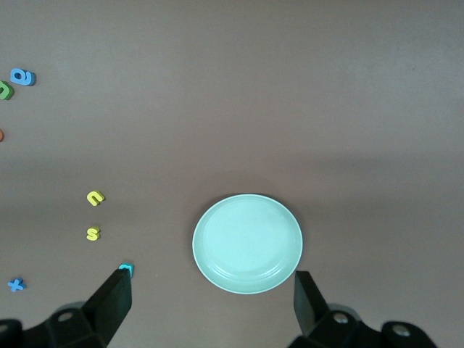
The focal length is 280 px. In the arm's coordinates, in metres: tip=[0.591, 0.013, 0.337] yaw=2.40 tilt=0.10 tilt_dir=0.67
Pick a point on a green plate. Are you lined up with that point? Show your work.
Green plate: pixel (248, 243)
Going straight down, the gripper lands at: (228, 168)
Gap right in the picture ≈ 0.035 m
Gap up in the picture ≈ -0.144 m
Picture right, in the arm's axes = (cos(yaw), sin(yaw)) = (cos(2.40), sin(2.40)) = (-0.737, 0.675)
Picture up, in the arm's axes = (-sin(yaw), cos(yaw)) = (-0.675, -0.737)
Move = gap right · picture right + gap up · picture up = 0.035 · (-0.737, 0.675) + (-0.144) · (-0.675, -0.737) = (0.071, 0.130) m
Target = tip + move = (0.591, 0.013) + (0.071, 0.130) = (0.662, 0.143) m
Length of the move = √(0.071² + 0.130²) = 0.148 m
Lined up (within 0.02 m)? 0.148 ≥ 0.02, so no
